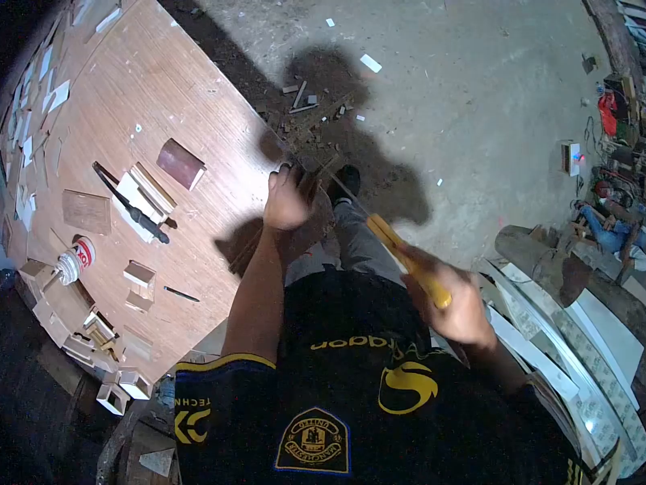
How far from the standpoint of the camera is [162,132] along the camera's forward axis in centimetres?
39.6

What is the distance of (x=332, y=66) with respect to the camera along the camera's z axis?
99.1 cm

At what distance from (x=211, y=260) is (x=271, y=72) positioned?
3.126ft

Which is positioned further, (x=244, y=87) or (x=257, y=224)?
(x=244, y=87)

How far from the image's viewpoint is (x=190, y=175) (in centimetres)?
42.5

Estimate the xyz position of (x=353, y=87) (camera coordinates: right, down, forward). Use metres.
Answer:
(0.125, -0.765, 1.049)

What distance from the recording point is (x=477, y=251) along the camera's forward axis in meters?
1.587

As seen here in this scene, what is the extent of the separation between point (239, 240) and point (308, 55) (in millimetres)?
992

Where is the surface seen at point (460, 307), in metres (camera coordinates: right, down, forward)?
(0.145, 0.069, 0.230)

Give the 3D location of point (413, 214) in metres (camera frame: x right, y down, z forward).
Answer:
(0.524, -0.169, 1.379)

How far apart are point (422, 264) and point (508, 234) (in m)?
1.827

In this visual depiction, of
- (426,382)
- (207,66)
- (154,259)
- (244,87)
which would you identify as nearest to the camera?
(426,382)

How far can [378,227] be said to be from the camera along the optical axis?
0.984 feet

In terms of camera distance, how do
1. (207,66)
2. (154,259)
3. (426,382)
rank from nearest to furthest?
(426,382), (207,66), (154,259)

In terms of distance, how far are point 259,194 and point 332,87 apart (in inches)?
34.26

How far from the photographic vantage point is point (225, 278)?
0.559 meters

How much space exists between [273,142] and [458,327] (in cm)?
43.0

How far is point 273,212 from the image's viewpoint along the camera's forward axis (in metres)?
0.453

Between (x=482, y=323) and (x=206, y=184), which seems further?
(x=206, y=184)

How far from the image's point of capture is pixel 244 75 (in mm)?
957

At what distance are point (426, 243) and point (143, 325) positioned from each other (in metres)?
1.534

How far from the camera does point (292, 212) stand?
1.464 ft

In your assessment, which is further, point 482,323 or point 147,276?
point 147,276
